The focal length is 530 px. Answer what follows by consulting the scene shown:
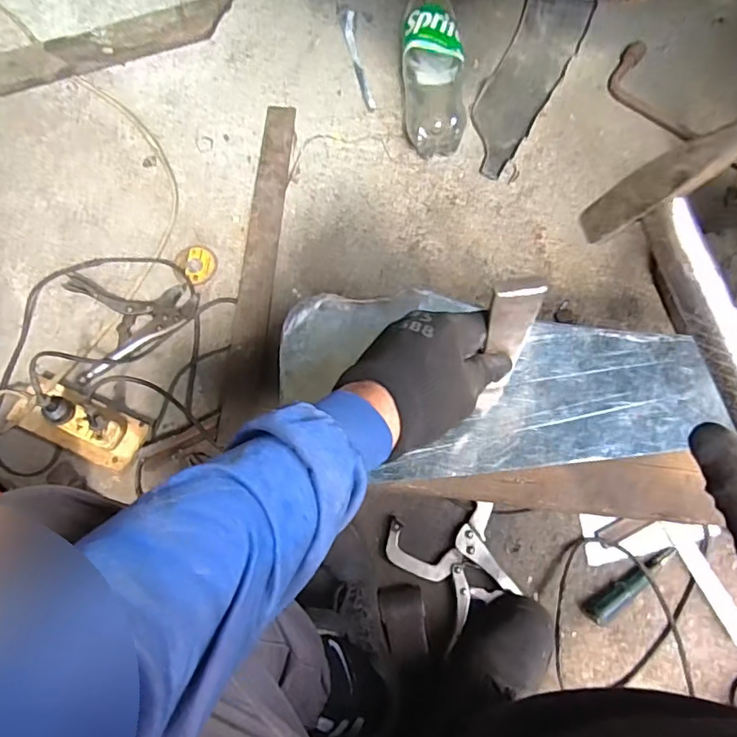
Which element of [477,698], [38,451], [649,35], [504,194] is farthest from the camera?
[649,35]

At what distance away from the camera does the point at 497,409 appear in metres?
0.500

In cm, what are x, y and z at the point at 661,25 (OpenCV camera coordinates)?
(53.1, -61.5, 102.7)

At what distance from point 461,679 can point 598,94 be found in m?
0.970

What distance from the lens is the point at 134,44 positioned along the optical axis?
102.7 cm

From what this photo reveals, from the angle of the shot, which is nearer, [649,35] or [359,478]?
[359,478]

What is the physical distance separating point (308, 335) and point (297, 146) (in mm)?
555

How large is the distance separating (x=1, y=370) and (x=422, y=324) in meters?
0.759

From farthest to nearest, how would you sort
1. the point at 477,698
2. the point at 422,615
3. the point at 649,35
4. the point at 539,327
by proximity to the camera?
the point at 649,35, the point at 422,615, the point at 477,698, the point at 539,327

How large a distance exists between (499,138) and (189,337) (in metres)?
0.615

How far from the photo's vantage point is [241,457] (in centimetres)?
31.2

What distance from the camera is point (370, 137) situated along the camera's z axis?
0.963m

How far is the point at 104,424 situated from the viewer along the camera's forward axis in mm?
748

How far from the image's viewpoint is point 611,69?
0.997 m

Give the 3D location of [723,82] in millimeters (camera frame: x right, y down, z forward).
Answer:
(615, -489, 970)

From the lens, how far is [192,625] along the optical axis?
0.253 m

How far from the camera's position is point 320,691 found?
1.620ft

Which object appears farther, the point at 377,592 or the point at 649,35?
the point at 649,35

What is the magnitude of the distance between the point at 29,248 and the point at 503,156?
811 millimetres

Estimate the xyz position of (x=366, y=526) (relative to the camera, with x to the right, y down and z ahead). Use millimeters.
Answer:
(-2, 229, 746)

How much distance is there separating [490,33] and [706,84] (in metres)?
0.386

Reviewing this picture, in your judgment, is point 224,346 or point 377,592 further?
point 224,346

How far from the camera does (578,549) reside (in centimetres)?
73.5
